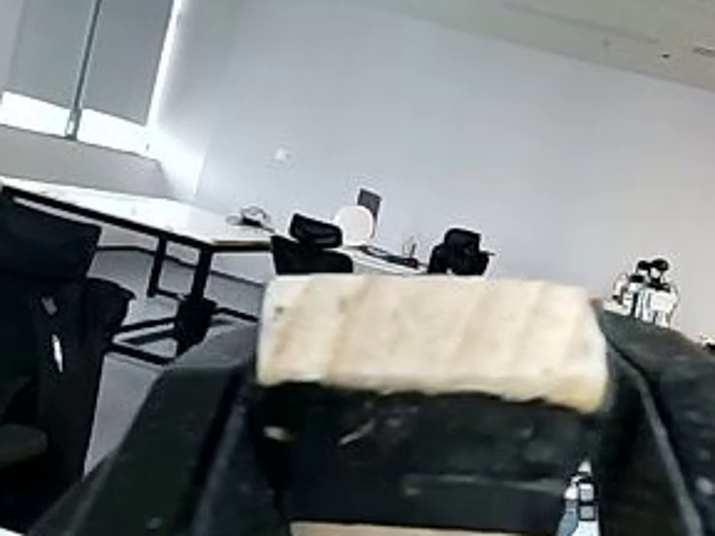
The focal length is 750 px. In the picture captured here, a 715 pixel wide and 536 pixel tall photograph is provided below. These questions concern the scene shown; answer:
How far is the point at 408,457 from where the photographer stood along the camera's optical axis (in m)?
0.074

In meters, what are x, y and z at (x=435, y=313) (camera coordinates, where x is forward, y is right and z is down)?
(0.075, 0.008, 0.005)

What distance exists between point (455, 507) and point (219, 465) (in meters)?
0.027

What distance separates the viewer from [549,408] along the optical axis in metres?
0.069

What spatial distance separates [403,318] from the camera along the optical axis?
7.5 centimetres

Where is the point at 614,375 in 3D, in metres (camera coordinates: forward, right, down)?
(0.070, 0.025, 0.010)

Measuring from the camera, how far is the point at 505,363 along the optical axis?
70 millimetres

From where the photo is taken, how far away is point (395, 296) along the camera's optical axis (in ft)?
0.254

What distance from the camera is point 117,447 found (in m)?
0.066

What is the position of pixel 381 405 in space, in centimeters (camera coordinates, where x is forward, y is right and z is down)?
(7.0, 0.2, 1.3)

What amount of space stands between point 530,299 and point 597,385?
0.039ft

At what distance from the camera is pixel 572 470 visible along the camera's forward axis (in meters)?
0.073

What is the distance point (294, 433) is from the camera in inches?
2.86

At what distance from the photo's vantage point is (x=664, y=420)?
6.2 centimetres
